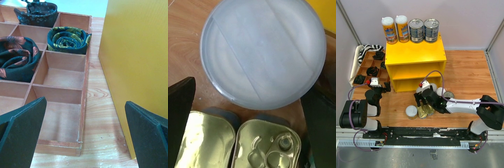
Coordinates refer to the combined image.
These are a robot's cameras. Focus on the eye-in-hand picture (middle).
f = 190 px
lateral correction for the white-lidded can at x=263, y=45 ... 1.1 cm right
